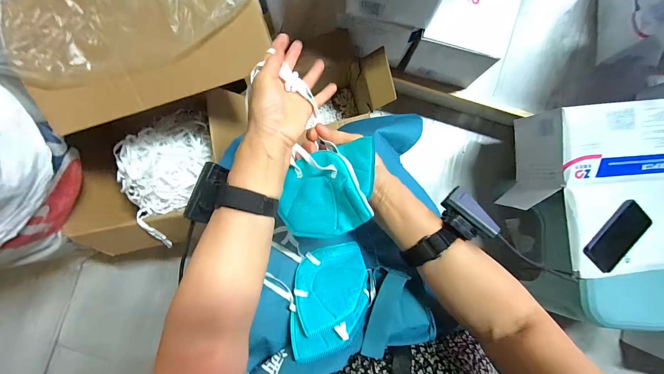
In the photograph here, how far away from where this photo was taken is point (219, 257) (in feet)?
0.926

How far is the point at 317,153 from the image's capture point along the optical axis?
0.348 m

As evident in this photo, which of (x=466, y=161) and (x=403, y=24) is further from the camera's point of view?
(x=466, y=161)

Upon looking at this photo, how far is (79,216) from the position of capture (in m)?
0.645

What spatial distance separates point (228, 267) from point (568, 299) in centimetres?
75.8

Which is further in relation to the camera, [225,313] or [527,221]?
[527,221]

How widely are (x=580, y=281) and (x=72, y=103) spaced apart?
1.038 meters

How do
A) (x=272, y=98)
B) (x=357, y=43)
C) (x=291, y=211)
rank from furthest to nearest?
(x=357, y=43) > (x=291, y=211) > (x=272, y=98)

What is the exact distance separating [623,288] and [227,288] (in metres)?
1.054

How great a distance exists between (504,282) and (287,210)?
26.8 cm

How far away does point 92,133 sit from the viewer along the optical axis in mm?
644

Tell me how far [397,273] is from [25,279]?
1180mm

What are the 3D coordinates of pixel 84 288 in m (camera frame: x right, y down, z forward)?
(-0.821, 0.337, 0.943)

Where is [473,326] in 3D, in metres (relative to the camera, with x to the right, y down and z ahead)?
(0.159, 0.157, 0.319)

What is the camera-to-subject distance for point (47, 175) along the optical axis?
468 millimetres

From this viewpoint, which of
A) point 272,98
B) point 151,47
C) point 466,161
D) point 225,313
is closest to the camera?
point 225,313

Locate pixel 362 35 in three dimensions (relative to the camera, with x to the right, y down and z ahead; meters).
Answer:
(0.075, -0.382, 0.714)

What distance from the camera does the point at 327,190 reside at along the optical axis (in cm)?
34.7

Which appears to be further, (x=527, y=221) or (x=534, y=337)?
(x=527, y=221)

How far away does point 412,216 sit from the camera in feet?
1.143

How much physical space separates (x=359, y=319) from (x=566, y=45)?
2.996 ft

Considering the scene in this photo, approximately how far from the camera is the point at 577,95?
0.814 metres

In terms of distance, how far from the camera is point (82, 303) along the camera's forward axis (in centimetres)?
94.3
